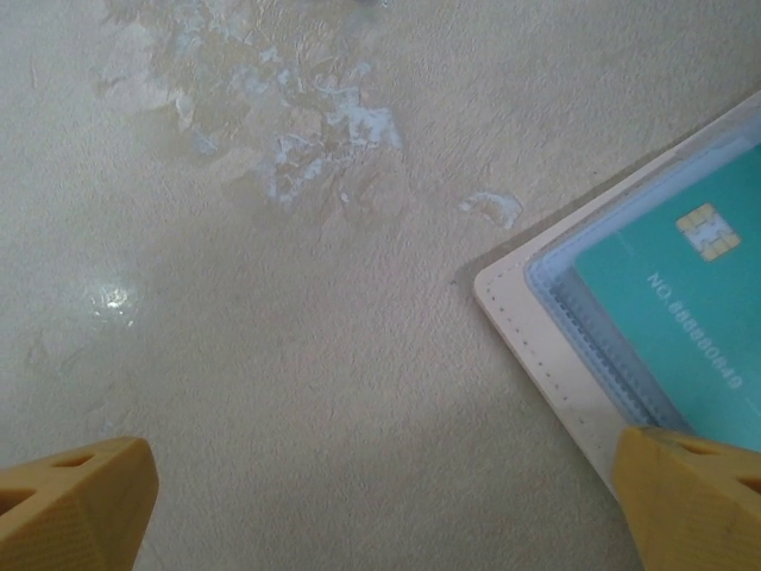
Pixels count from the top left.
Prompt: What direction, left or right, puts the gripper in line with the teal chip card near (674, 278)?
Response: Right

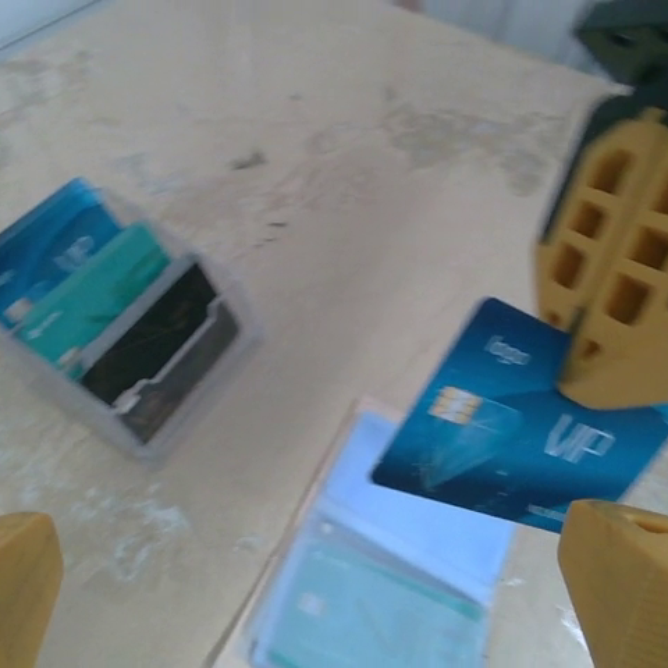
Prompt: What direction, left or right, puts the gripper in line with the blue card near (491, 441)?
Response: Right

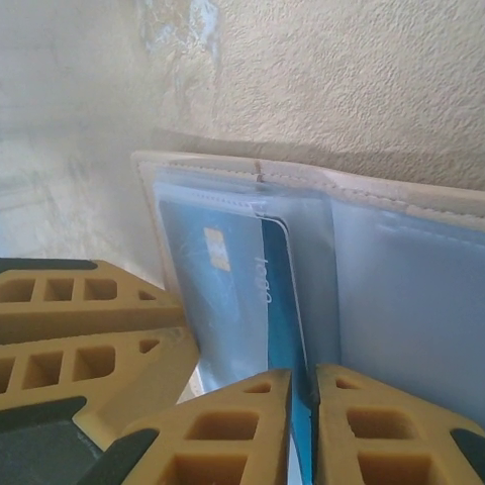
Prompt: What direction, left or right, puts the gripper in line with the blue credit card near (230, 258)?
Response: Left

